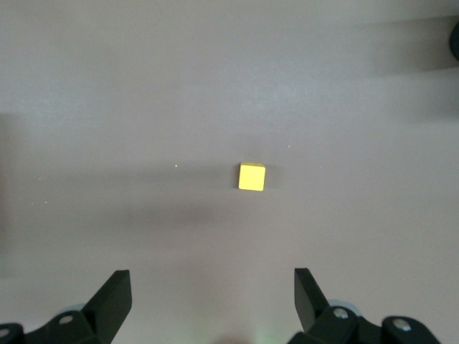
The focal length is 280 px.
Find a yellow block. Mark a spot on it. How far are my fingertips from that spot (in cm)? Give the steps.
Where the fingertips would meet: at (213, 274), depth: about 16.4 cm
Yellow block: at (252, 172), depth: about 56.1 cm
Ahead = object depth - fingertip depth = 56.1 - 16.4 = 39.7 cm
Right of the fingertips: about 5.4 cm
Down from the fingertips: about -6.1 cm
Total distance = sqrt(ahead^2 + right^2 + down^2) = sqrt(39.7^2 + 5.4^2 + (-6.1)^2) = 40.5 cm
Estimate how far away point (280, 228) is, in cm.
62.7
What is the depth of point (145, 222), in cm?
63.5
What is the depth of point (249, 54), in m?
0.560
